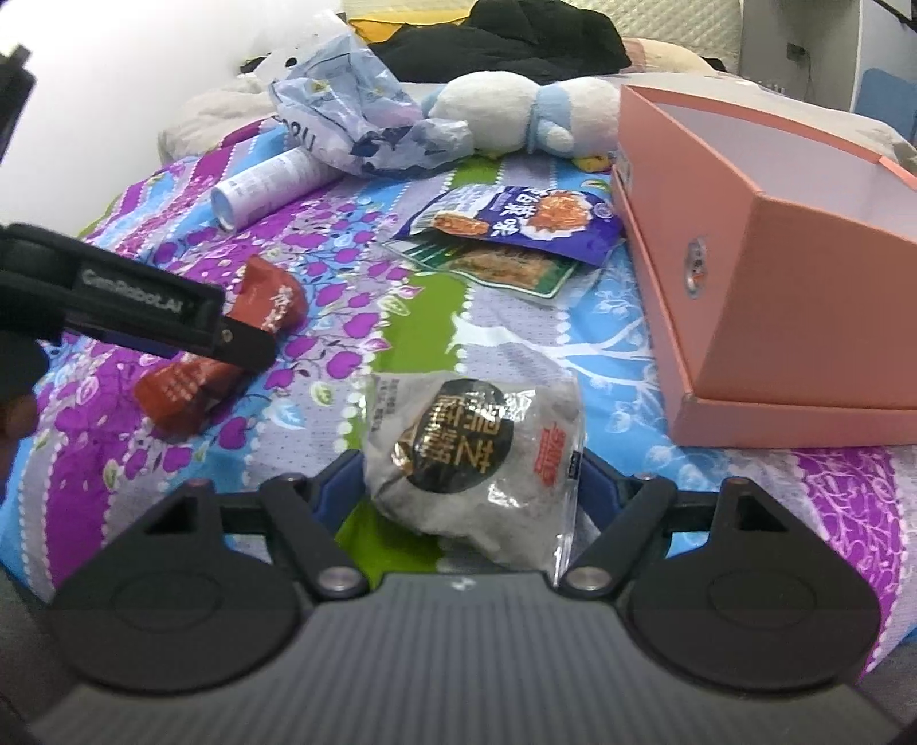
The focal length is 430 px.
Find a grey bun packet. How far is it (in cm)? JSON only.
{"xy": [470, 447], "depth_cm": 12.5}
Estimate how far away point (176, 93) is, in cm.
105.5
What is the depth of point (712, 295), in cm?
13.9
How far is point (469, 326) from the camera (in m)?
0.242
